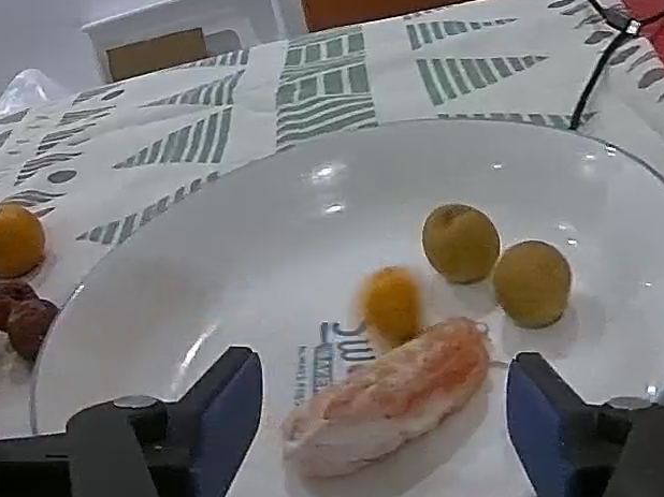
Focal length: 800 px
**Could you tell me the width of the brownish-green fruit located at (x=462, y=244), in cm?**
Approximately 2.5 cm

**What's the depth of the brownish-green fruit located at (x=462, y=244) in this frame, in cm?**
Approximately 25.9 cm

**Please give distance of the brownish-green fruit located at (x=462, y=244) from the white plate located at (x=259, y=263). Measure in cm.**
Approximately 8.5 cm

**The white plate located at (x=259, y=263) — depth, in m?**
Approximately 0.302 m

